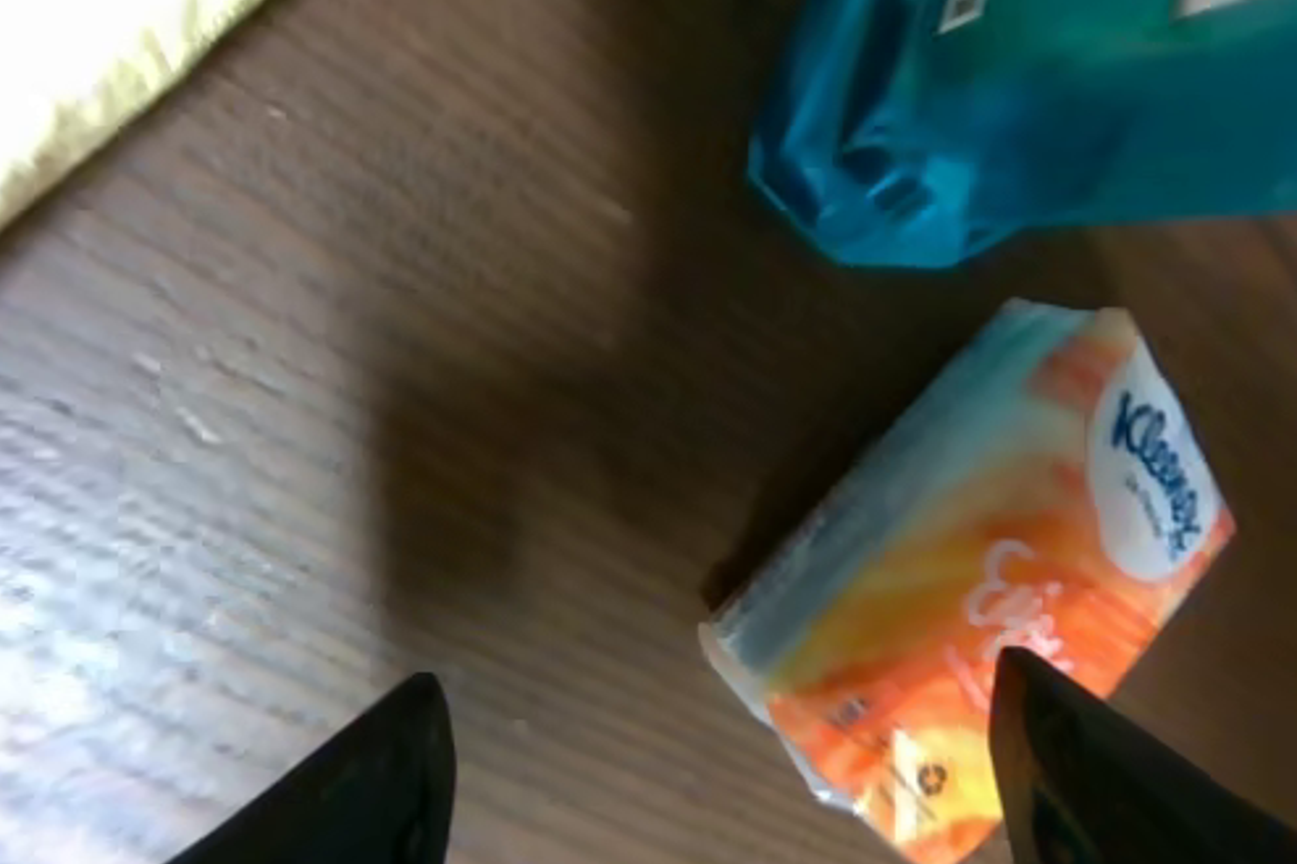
(1) Which way does the orange Kleenex pack near (993, 615) have to go in the picture to reach the teal pouch near (1130, 90)? Up or down?
Solution: Up
(2) would the teal pouch near (1130, 90) travel farther from the camera or closer to it on its way to the orange Kleenex pack near (993, 615)?
Solution: Farther
(3) Does the width of the orange Kleenex pack near (993, 615) exceed 3 in?
Solution: No
(4) Which way does the teal pouch near (1130, 90) need to move, left or right, to be horizontally centred in the photo?
Solution: Left
(5) If we moved the orange Kleenex pack near (993, 615) instead of the camera, which way sideways would it need to go to be horizontally centred in the photo?
Solution: Left
